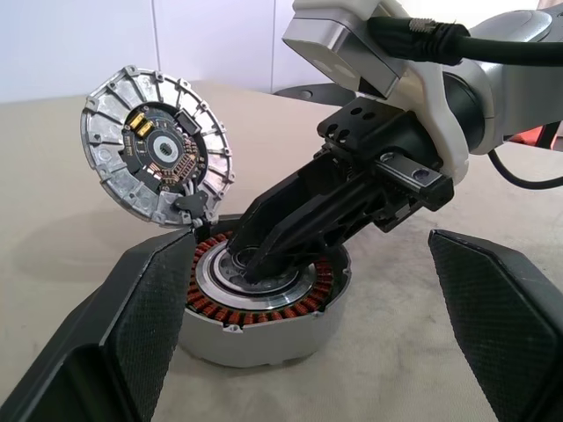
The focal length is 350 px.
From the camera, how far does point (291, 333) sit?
0.468ft

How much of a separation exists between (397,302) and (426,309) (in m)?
0.015

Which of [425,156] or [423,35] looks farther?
[425,156]

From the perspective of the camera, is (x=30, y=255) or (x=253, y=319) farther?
(x=30, y=255)

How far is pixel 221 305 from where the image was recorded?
0.149 metres

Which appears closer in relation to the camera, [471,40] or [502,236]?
[471,40]

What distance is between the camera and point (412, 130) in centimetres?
14.6

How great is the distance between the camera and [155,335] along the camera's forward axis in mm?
72

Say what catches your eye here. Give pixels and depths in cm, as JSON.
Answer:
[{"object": "lid", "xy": [159, 158], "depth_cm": 18.0}, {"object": "motor housing", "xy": [265, 298], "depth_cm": 15.2}]

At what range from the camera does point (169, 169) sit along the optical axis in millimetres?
184

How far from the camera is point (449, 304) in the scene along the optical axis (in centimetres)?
9.2

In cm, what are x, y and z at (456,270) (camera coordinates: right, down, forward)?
(4.5, 1.4, 8.7)

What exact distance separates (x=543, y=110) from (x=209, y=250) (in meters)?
0.179

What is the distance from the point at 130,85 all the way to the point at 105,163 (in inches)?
1.63

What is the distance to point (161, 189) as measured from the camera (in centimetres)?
17.9

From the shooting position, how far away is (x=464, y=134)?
6.46 inches

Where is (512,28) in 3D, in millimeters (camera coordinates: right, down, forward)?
(105, -86, 154)

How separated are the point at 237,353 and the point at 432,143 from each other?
0.399 ft
